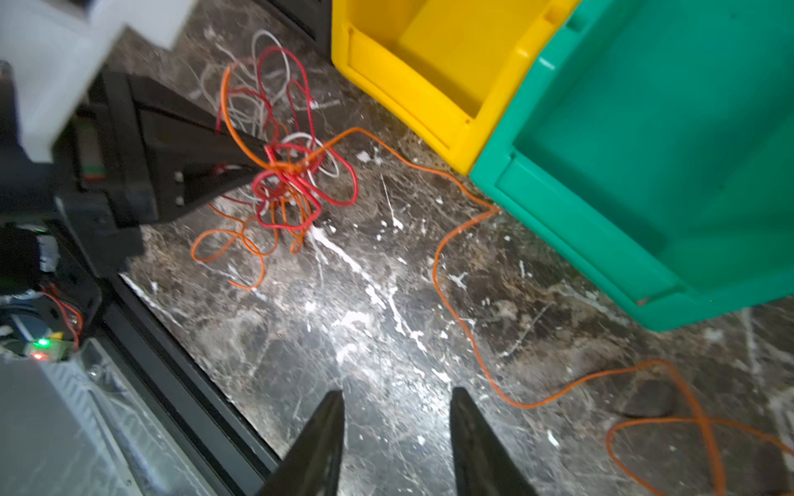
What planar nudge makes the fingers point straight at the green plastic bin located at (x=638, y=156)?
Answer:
0.144 m to the right / 0.059 m up.
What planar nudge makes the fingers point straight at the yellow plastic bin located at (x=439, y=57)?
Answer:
0.030 m to the right / 0.112 m up.
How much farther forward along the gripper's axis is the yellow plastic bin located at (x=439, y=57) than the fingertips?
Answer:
0.174 m.
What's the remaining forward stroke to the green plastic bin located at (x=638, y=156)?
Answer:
0.110 m.
